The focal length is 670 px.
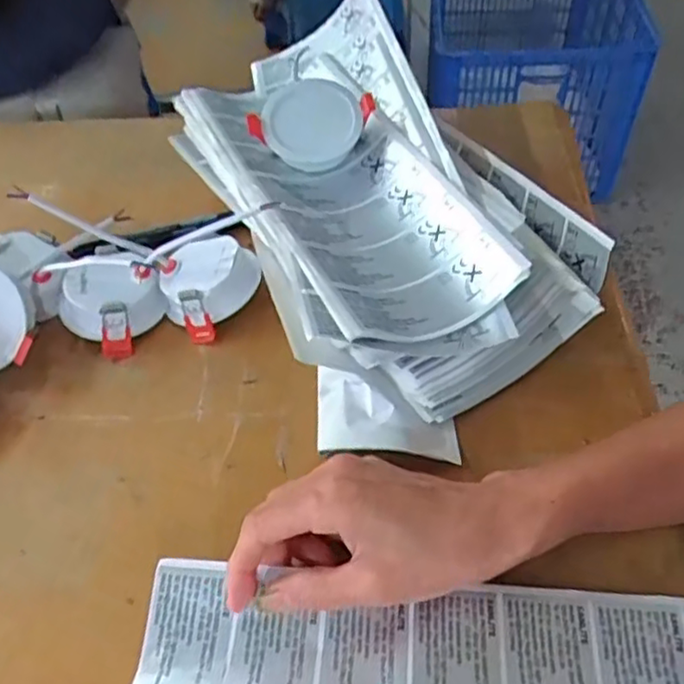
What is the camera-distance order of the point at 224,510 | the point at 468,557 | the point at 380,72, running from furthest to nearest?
1. the point at 380,72
2. the point at 224,510
3. the point at 468,557

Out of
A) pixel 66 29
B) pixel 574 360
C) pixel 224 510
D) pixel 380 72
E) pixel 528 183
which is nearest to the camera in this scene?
pixel 224 510

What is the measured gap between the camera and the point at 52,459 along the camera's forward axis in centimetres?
39.9

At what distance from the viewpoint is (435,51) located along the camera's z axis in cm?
155.2

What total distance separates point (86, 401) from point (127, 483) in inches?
2.77

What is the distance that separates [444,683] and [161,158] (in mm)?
447

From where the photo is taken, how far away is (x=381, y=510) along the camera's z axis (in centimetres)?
29.4

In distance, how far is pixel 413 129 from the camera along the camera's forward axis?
0.488 meters

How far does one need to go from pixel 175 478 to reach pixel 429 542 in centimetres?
16.3

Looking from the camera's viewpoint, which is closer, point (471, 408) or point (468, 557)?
point (468, 557)

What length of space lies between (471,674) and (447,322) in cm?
18.6

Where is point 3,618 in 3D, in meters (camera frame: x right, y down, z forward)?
(-0.172, 0.141, 0.339)

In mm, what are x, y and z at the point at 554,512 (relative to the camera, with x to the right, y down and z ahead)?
(99, 79, 308)

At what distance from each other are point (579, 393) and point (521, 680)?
0.571ft

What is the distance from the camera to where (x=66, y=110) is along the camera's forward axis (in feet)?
3.781

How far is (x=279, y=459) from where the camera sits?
15.28 inches

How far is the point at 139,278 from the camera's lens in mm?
458

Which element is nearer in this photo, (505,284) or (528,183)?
(505,284)

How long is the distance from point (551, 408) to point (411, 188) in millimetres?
174

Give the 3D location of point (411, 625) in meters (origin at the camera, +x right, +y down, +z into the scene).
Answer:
(0.033, 0.134, 0.315)

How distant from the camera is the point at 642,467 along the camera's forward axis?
1.040 feet

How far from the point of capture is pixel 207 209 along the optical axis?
0.523 meters
